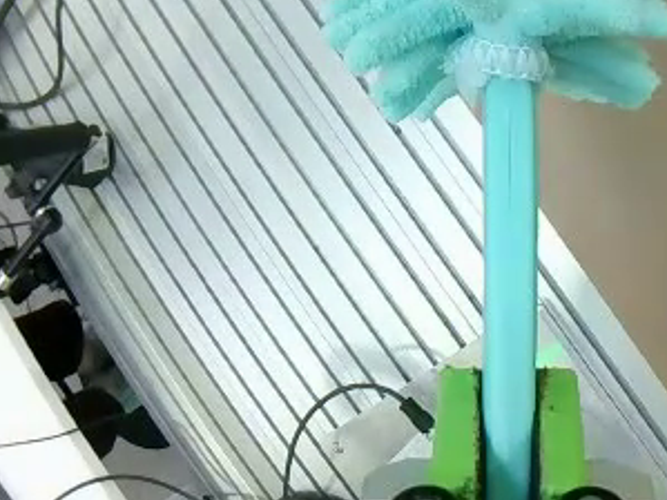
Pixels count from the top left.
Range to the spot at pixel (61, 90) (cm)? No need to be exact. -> 77 cm.
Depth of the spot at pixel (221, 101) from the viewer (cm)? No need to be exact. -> 67 cm.
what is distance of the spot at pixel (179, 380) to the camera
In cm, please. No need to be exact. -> 77 cm.
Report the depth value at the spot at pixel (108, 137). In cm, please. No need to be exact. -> 73 cm.
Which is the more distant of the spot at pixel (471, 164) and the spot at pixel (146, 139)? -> The spot at pixel (146, 139).
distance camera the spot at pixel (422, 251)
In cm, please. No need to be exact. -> 61 cm.
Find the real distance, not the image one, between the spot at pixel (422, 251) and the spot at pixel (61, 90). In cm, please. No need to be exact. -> 41 cm.
